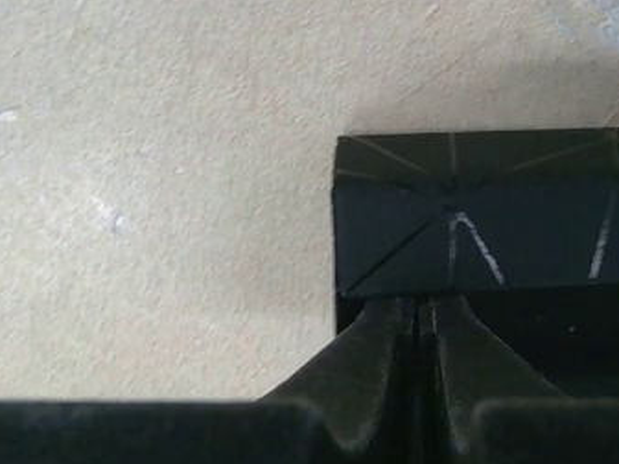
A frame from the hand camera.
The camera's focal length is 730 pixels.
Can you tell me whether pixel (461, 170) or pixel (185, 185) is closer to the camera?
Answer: pixel (461, 170)
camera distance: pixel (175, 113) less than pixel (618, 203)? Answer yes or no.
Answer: no
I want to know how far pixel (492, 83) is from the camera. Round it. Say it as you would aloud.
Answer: fourteen centimetres
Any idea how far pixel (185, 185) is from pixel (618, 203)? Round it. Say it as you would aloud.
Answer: eight centimetres
